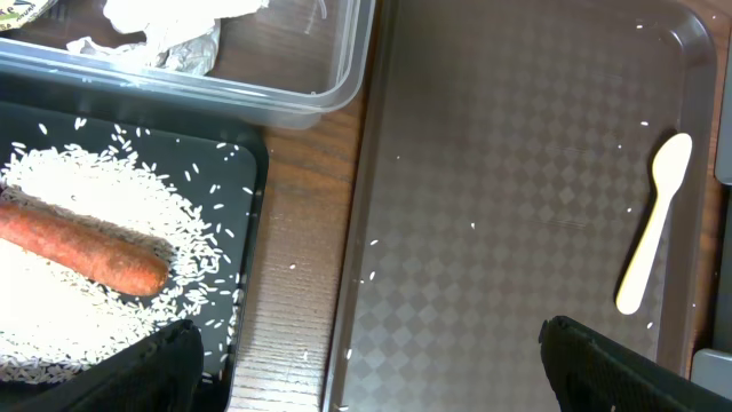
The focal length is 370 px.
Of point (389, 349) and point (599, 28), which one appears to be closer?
point (389, 349)

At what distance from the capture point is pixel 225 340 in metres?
0.249

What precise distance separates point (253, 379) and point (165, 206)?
5.16 inches

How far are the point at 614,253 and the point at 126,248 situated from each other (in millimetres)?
365

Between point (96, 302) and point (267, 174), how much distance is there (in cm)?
13.4

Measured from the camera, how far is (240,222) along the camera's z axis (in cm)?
25.2

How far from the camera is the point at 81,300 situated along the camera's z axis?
9.08 inches

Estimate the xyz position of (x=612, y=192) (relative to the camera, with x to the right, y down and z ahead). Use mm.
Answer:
(207, -12, 313)

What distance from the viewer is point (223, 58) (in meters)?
0.253

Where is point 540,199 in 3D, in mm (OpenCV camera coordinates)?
(138, -6, 299)

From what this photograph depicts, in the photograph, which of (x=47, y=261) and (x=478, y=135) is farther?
(x=478, y=135)

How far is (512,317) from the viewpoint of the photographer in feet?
0.962

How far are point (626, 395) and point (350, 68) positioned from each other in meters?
0.153

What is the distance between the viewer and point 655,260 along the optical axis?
1.048ft

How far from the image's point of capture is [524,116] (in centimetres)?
29.7

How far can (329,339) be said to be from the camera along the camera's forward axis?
26.5 cm

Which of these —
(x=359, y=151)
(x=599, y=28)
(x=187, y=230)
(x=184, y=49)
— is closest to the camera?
(x=184, y=49)

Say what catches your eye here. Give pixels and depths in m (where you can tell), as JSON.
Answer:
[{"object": "black tray", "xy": [235, 172], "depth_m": 0.252}, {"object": "orange carrot", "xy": [86, 245], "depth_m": 0.211}, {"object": "clear tub", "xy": [299, 80]}, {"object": "yellow spoon", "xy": [654, 223], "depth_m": 0.311}]
